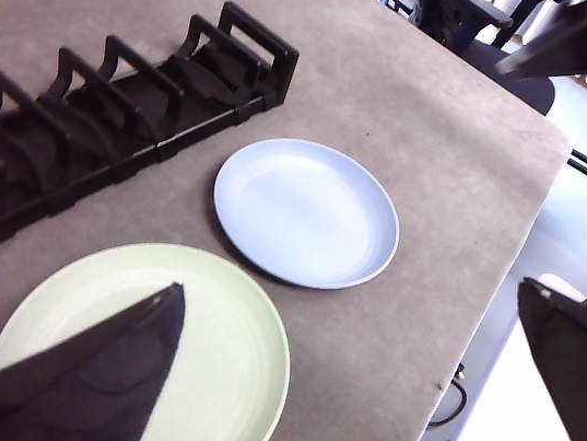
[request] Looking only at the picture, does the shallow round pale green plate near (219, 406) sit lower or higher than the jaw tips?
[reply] lower
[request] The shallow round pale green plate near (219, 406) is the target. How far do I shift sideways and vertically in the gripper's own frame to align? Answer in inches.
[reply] left 3.9 inches, then down 7.9 inches
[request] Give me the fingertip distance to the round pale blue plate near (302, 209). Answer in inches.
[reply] 16.1 inches
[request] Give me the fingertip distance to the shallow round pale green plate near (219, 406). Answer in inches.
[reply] 11.1 inches
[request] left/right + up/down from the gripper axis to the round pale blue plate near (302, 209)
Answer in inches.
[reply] left 2.2 inches, then down 5.1 inches
